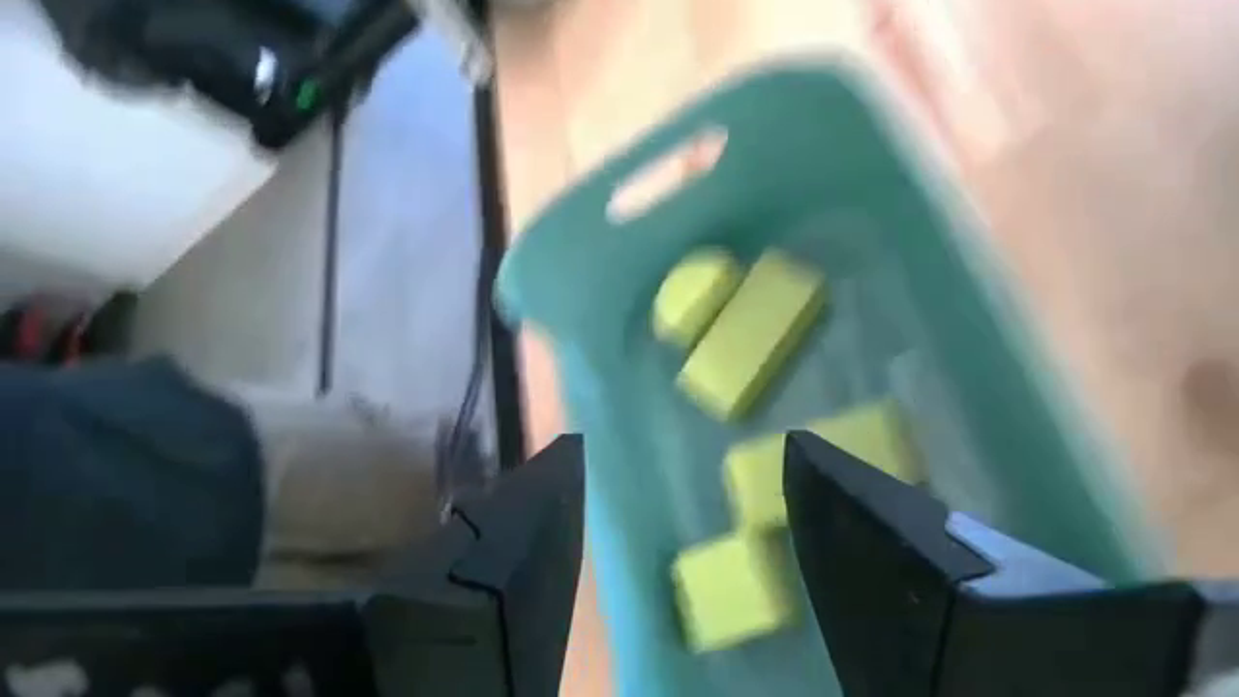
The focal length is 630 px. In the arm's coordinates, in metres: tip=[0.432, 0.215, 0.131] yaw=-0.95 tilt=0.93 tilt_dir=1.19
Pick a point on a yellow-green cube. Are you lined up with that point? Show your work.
Yellow-green cube: at (732, 589)
Where the gripper would land, going straight down: (893, 527)
Gap right in the picture: about -0.049 m
Gap up in the picture: about -0.019 m
Picture right, in the arm's axes = (cos(yaw), sin(yaw)) = (cos(-0.95), sin(-0.95)) = (0.582, -0.813)
Picture up, in the arm's axes = (-sin(yaw), cos(yaw)) = (0.813, 0.582)
Move = gap right * picture right + gap up * picture up = -0.049 * (0.582, -0.813) + (-0.019) * (0.813, 0.582) = (-0.044, 0.029) m
New position = tip + move = (0.432, 0.215) + (-0.044, 0.029) = (0.388, 0.244) m
Length of the move = sqrt((-0.044)^2 + 0.029^2) = 0.053 m
Lined up (within 0.02 m)? 0.053 >= 0.02, so no
